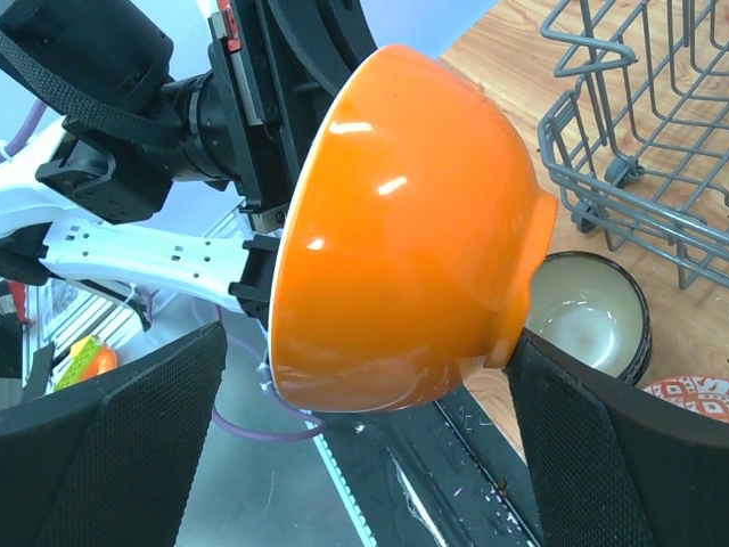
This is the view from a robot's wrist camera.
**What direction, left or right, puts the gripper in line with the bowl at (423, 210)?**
right

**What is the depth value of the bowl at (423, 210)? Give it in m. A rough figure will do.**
0.11

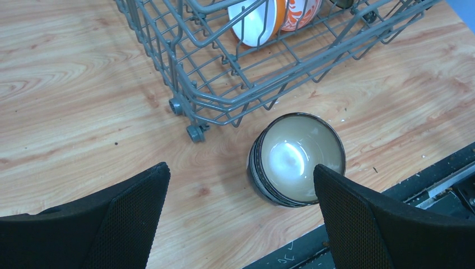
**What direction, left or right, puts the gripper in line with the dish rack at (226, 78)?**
left

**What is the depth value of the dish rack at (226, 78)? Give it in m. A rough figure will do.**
0.43

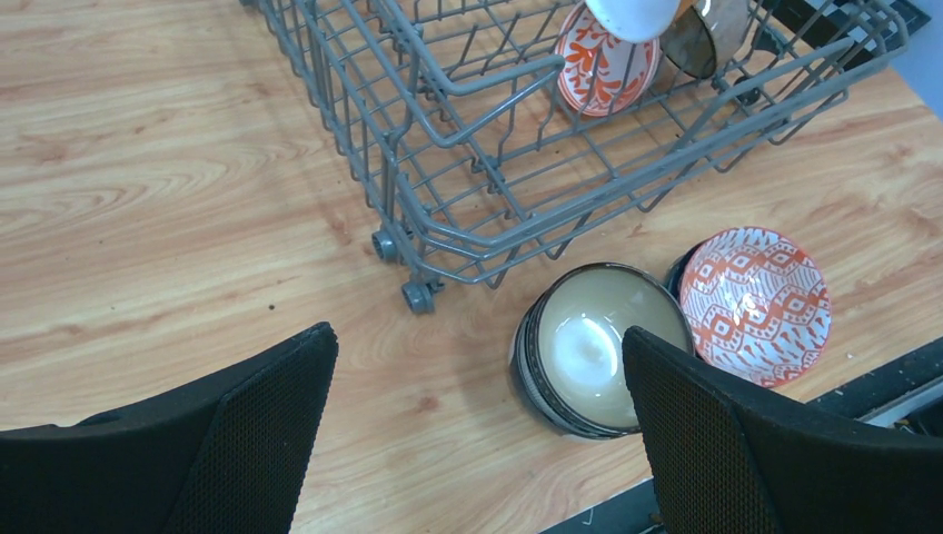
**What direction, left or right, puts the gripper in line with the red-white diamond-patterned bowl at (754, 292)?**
right

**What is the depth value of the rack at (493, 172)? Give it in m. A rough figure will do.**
0.43

